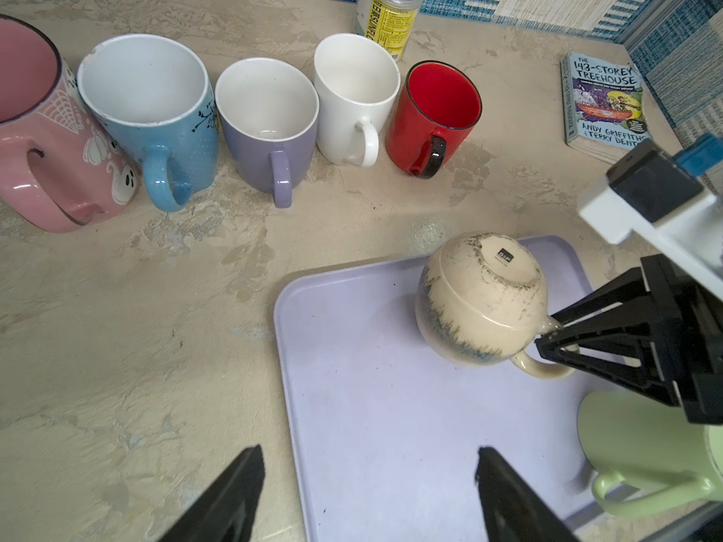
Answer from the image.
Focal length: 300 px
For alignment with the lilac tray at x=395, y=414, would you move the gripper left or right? Right.
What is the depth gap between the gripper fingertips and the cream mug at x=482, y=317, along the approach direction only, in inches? ~4.4 in.
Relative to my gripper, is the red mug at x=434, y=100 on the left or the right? Right.
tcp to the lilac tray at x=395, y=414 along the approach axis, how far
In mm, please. ~131 mm.
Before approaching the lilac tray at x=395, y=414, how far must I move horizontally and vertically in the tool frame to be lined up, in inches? Right by 1.0 in, down by 6.2 in.
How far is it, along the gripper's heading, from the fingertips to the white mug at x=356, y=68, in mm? ~302 mm.
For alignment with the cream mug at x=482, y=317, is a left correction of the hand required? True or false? False.
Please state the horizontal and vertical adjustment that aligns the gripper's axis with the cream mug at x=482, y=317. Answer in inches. Right by 3.2 in, down by 1.6 in.
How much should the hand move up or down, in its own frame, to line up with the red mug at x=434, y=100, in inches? Up by 3.4 in.
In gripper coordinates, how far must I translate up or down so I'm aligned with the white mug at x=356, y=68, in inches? Up by 4.5 in.
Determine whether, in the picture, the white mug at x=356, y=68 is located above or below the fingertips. Above.
